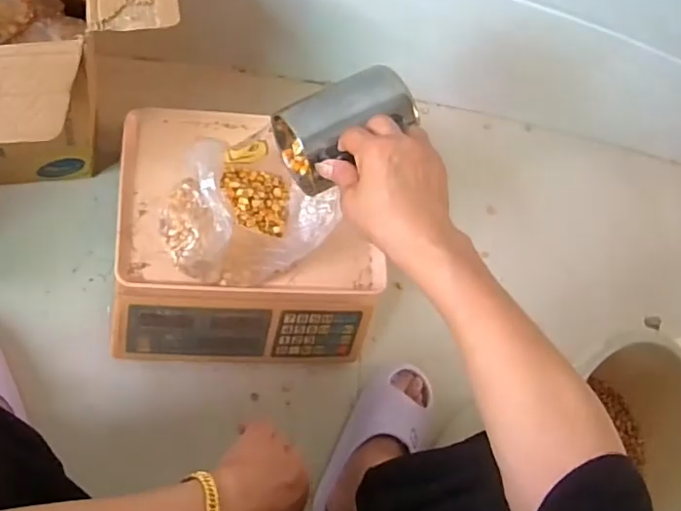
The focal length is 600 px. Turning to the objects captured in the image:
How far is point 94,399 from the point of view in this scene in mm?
689

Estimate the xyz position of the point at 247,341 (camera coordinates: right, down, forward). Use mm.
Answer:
(-114, 108, 748)

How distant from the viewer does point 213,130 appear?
0.73 metres

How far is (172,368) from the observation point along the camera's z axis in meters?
0.75

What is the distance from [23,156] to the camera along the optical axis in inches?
26.20

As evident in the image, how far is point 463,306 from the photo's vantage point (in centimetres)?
38.9

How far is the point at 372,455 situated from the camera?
0.76m

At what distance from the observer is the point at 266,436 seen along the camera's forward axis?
0.44 m

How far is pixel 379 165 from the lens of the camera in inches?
16.92

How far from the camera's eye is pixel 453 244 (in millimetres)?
408

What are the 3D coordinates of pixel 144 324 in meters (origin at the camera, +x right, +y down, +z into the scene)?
(-0.236, 0.087, 0.705)

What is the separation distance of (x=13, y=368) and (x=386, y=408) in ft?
1.60

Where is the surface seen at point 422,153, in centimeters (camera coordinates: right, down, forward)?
(6.2, -7.2, 43.6)

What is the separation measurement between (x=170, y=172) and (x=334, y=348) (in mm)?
316
